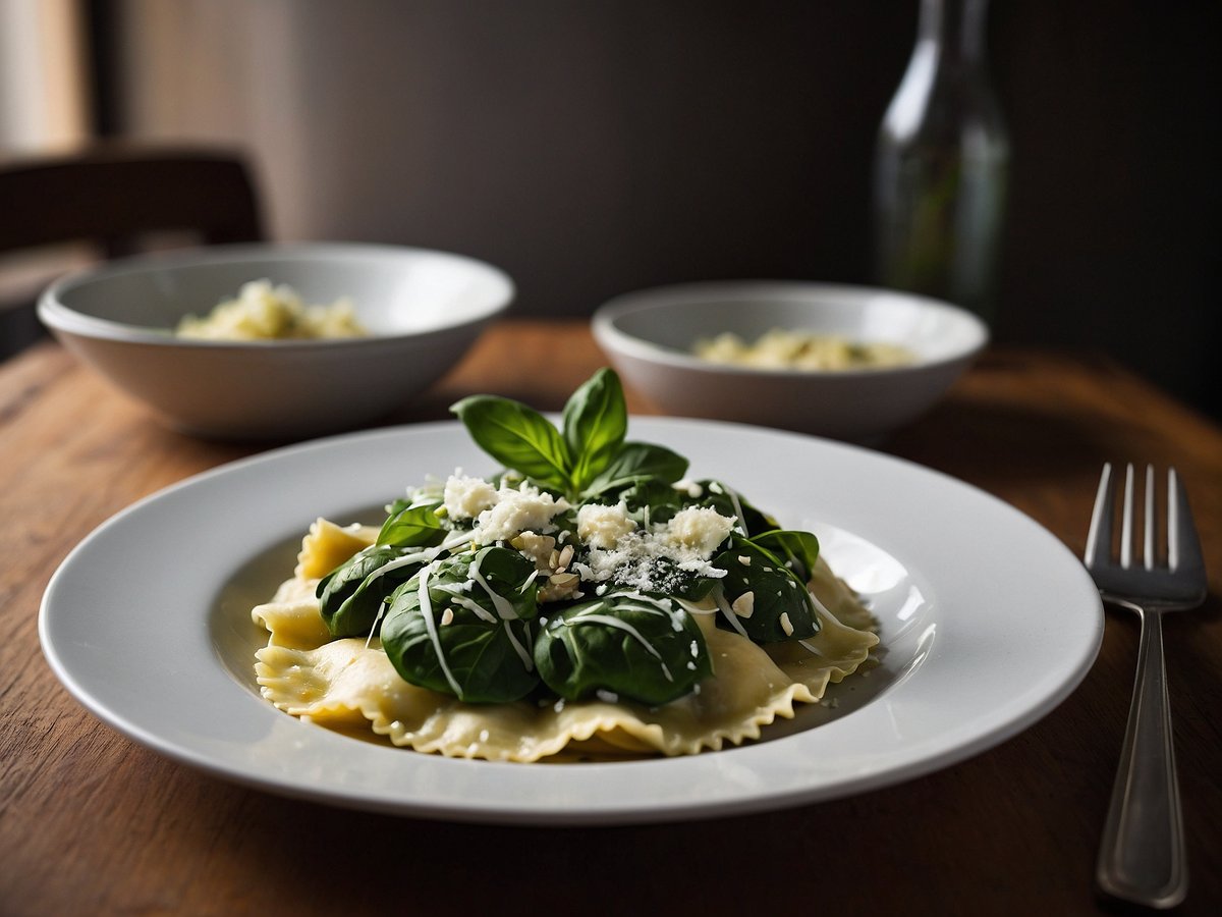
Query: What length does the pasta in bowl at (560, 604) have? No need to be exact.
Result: 16 centimetres
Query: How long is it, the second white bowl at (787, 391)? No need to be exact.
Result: 15 centimetres
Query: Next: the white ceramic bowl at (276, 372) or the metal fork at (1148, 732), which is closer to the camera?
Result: the metal fork
